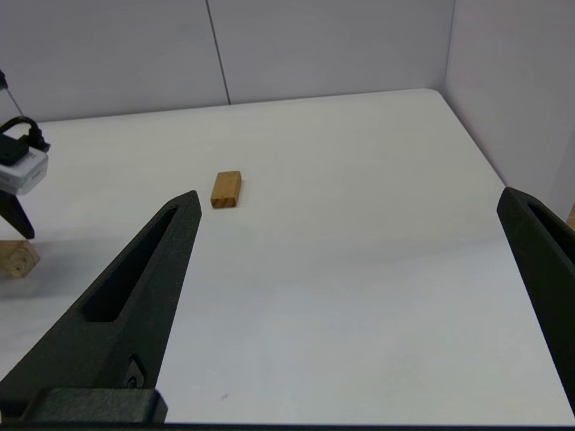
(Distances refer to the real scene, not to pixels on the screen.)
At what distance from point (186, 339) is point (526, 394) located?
0.837ft

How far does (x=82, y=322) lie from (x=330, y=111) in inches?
23.94

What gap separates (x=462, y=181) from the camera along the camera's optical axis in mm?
447

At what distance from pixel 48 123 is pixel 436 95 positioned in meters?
0.697

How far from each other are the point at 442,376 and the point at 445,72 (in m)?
0.546

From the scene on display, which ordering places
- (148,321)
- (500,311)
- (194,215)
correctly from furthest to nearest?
(500,311) → (194,215) → (148,321)

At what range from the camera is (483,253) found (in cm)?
35.2

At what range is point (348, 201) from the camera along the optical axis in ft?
1.450

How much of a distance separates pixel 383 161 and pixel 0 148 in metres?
0.394

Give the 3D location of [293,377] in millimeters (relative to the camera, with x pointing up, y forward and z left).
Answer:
(-119, 282, -5)

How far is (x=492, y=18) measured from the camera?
45.2 centimetres

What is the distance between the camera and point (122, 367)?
75 millimetres

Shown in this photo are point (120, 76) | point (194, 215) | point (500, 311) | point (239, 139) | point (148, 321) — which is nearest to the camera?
point (148, 321)

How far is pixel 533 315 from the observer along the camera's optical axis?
29.3cm

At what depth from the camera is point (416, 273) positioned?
0.345m

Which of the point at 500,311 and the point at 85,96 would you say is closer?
the point at 500,311

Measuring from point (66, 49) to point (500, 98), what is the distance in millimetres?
657

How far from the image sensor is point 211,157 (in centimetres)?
56.4

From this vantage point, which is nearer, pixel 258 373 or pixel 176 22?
pixel 258 373

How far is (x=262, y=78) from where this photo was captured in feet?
2.182

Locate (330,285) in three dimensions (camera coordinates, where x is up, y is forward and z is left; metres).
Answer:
(-0.064, 0.347, -0.039)

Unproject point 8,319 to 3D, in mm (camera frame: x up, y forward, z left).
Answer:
(-95, 367, 255)

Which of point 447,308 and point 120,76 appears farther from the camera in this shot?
point 120,76
